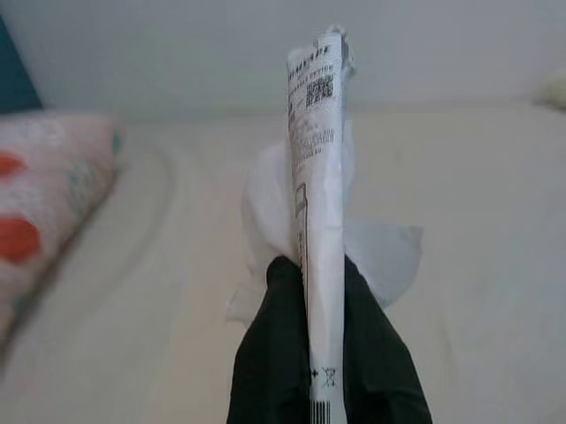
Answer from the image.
Straight-line distance, the pillow at (54, 185) to the flattened wrapper at (319, 176): 422 mm.
Taking pixel (94, 245) as the reference, pixel (128, 23) is farther away by 383 mm.
Of the pillow at (54, 185) and the flattened wrapper at (319, 176), the one with the larger depth is the pillow.
Measured from the camera, pixel (317, 333) is 66 mm away.
The image puts pixel (293, 299) at a depth of 71 mm.
